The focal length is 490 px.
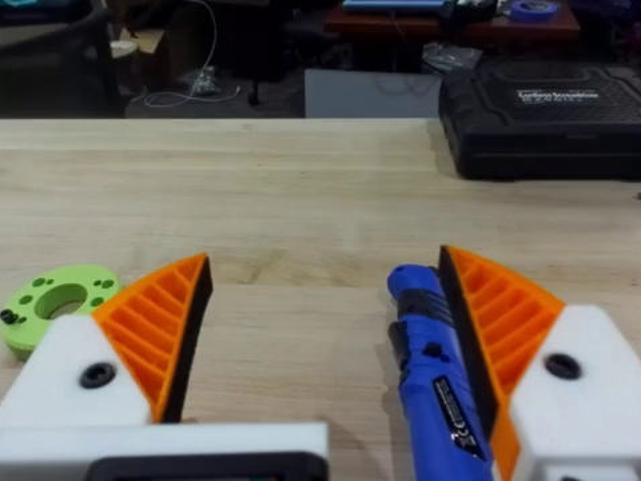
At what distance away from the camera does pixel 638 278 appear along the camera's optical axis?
1.313ft

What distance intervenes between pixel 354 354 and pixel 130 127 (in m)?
0.470

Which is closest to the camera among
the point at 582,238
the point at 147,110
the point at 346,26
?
the point at 582,238

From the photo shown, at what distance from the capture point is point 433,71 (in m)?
1.445

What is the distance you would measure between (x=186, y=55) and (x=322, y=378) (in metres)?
3.226

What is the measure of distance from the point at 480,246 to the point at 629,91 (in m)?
0.279

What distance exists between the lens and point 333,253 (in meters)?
0.438

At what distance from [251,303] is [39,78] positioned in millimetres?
1030

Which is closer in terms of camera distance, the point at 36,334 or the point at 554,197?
the point at 36,334

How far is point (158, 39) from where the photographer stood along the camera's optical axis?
295.8cm

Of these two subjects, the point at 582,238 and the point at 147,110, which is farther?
the point at 147,110

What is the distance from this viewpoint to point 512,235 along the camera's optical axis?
448 mm

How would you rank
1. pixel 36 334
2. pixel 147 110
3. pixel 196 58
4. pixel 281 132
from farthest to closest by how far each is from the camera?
pixel 196 58, pixel 147 110, pixel 281 132, pixel 36 334

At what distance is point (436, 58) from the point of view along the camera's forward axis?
4.709ft

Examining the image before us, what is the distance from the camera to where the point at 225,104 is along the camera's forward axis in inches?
112.65

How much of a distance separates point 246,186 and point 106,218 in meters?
0.145

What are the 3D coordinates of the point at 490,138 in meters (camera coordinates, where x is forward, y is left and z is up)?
(0.488, -0.170, 0.102)

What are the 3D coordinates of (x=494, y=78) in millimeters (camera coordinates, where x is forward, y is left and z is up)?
(578, -206, 193)

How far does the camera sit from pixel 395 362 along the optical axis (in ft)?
1.132

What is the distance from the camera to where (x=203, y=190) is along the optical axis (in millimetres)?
524

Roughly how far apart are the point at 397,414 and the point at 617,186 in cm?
35.9

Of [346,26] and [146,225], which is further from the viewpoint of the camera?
[346,26]

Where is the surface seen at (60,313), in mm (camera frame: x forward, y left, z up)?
(390, 208, -58)
